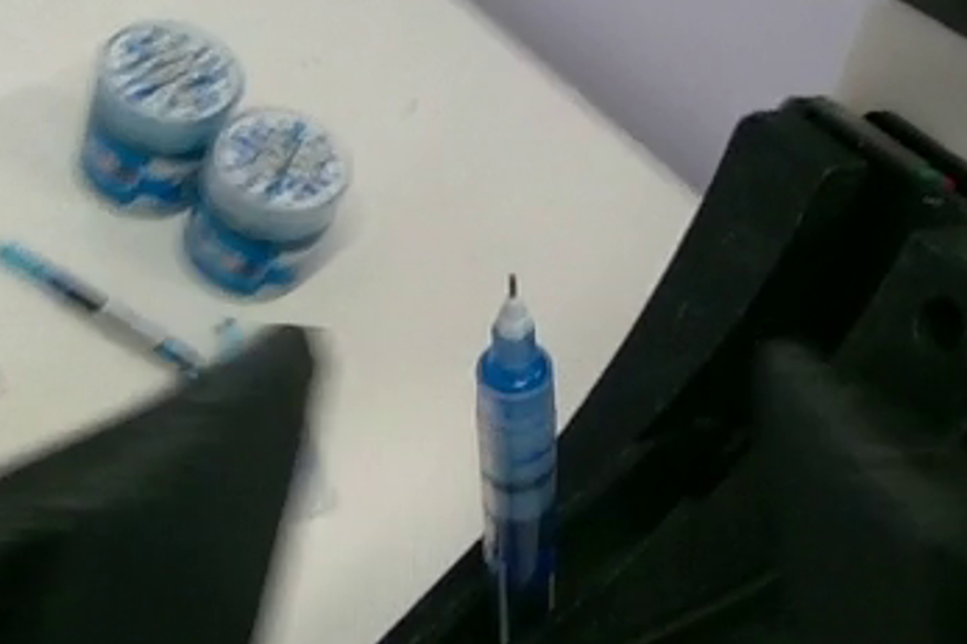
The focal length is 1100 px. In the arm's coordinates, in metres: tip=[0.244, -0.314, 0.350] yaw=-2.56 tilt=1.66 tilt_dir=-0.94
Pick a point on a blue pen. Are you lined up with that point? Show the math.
Blue pen: pixel (516, 411)
Where the gripper would land if lowered vertically: below the picture
Error right in the picture ≈ -0.005 m
Error up in the picture ≈ -0.015 m (measured parallel to the ground, though from here the point appears above the landing spot)
Picture right, in the arm's axes = (cos(yaw), sin(yaw)) = (cos(-2.56), sin(-2.56)) = (-0.836, -0.549)
Picture up, in the arm's axes = (-sin(yaw), cos(yaw)) = (0.549, -0.836)
Move = error right × picture right + error up × picture up = -0.005 × (-0.836, -0.549) + (-0.015) × (0.549, -0.836) = (-0.004, 0.015) m
New position = tip + move = (0.244, -0.314) + (-0.004, 0.015) = (0.240, -0.299) m
Distance to move = √((-0.004)² + 0.015²) = 0.016 m
Lined up (within 0.02 m)? 0.016 < 0.02, so yes
